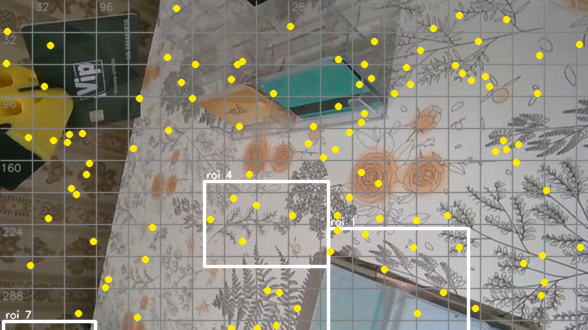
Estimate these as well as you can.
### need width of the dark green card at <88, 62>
It measures about 2.1 inches.

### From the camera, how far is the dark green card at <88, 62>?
Looks like 8.8 inches.

